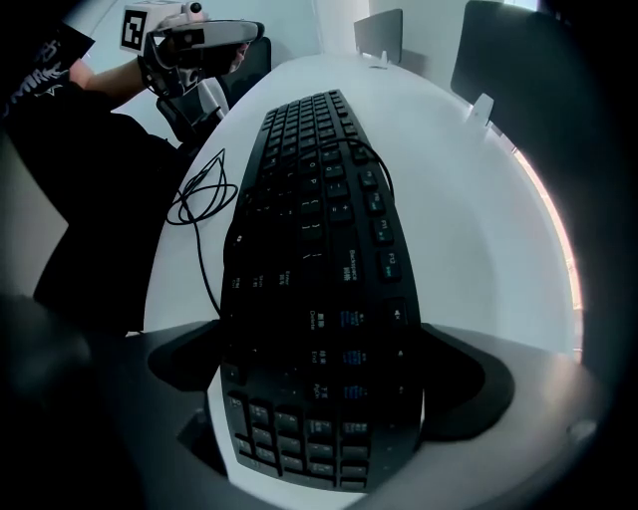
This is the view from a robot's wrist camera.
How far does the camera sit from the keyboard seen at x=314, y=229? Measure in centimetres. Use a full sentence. The keyboard seen at x=314, y=229 lies at roughly 10.9 cm from the camera.
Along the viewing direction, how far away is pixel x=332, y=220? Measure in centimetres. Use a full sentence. From the lens, pixel x=332, y=220 is about 10.8 cm away.
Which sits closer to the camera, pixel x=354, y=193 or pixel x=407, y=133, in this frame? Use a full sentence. Comparing pixel x=354, y=193 and pixel x=407, y=133, the smaller distance from the camera belongs to pixel x=354, y=193.
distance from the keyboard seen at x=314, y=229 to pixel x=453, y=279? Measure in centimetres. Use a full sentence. The real-world distance between the keyboard seen at x=314, y=229 and pixel x=453, y=279 is approximately 11.0 cm.
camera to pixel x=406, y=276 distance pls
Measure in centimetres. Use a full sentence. From the viewpoint of this photo, pixel x=406, y=276 is 9.1 cm away.
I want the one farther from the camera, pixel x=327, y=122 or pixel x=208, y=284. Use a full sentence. Of the two, pixel x=327, y=122 and pixel x=208, y=284, the farther is pixel x=327, y=122.
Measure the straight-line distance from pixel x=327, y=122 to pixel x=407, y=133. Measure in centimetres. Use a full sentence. Measured point to point, pixel x=327, y=122 and pixel x=407, y=133 are 10.3 cm apart.
